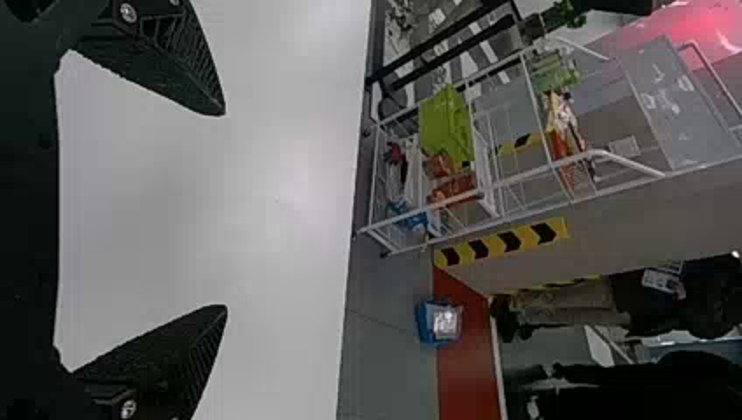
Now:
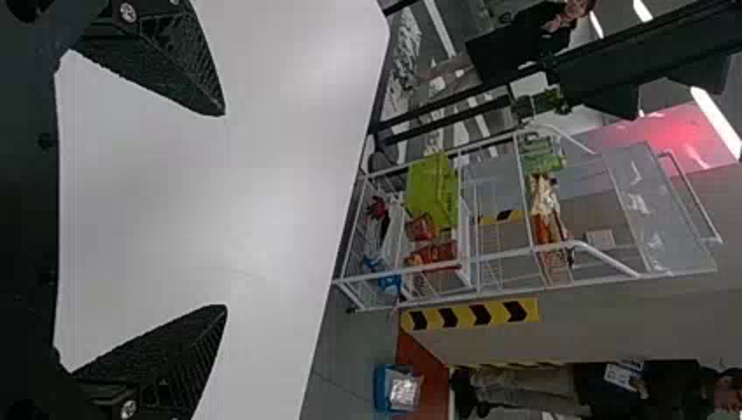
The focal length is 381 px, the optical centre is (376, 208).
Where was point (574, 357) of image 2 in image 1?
[609, 269]
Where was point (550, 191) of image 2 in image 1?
[564, 106]
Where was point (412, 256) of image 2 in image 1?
[434, 193]
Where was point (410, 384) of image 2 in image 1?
[451, 314]
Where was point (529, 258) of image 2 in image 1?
[549, 175]
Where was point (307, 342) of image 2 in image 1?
[340, 258]
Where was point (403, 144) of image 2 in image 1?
[410, 86]
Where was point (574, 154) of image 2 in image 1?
[588, 64]
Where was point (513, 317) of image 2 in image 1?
[543, 239]
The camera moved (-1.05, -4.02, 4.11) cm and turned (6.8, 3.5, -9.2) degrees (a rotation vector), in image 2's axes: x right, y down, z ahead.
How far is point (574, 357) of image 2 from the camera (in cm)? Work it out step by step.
Match in image 1: (609, 269)
Lens distortion: small
Without the rotation = (609, 269) rotated by (-6.8, -3.5, 9.2) degrees = (569, 348)
Parallax in y = 348 − 357 = -9 px, too small to triangulate
Estimated depth ≈ 234.5 cm
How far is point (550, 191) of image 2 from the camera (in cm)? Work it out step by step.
Match in image 1: (564, 106)
Lens distortion: small
Without the rotation = (564, 106) rotated by (-6.8, -3.5, 9.2) degrees = (542, 183)
Parallax in x = 542 − 550 = -8 px, too small to triangulate
Estimated depth ≈ 152.5 cm
